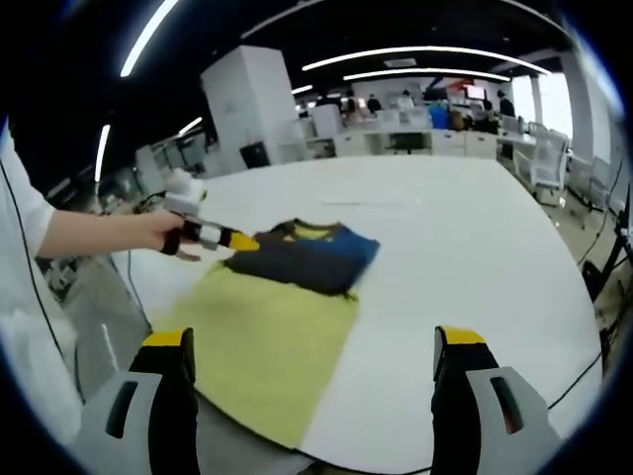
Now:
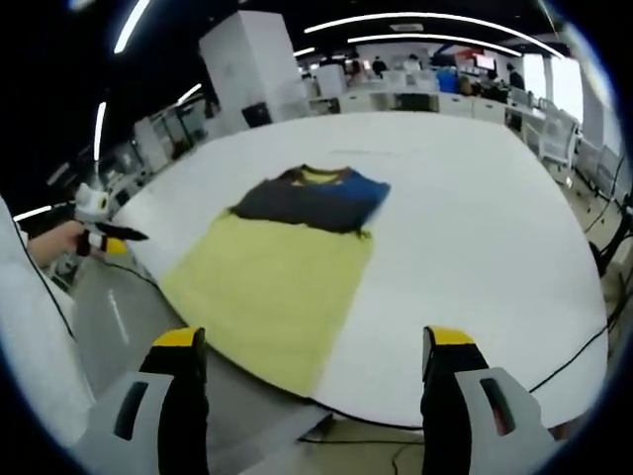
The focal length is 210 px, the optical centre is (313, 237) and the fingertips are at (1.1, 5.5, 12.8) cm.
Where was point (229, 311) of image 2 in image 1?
[218, 363]
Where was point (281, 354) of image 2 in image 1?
[268, 408]
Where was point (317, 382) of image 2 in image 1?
[303, 434]
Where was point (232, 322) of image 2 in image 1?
[221, 374]
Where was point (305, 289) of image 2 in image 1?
[292, 350]
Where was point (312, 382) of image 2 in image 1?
[298, 434]
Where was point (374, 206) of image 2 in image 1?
[363, 266]
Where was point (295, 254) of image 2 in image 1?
[284, 315]
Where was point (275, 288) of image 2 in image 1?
[264, 347]
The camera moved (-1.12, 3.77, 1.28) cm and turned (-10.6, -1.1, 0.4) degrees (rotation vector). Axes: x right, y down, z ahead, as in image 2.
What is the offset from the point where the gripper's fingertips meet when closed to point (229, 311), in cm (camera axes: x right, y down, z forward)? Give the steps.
Same point in image 1: (218, 363)
Lens distortion: too large to triangulate
Depth ≈ 27.2 cm
Right of the camera ≈ -11.9 cm
Down from the camera ≈ 10.5 cm
Offset = (right, down, depth) − fingertips = (-11.9, 10.5, 27.2) − (1.1, 5.5, 12.8) = (-13.0, 5.0, 14.4) cm
Between the fingers? no
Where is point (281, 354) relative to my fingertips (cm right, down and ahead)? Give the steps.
Same point in image 1: (268, 408)
Lens distortion: too large to triangulate
Depth ≈ 21.0 cm
Right of the camera ≈ -3.6 cm
Down from the camera ≈ 13.2 cm
Offset = (right, down, depth) − fingertips = (-3.6, 13.2, 21.0) − (1.1, 5.5, 12.8) = (-4.7, 7.7, 8.2) cm
Between the fingers? no
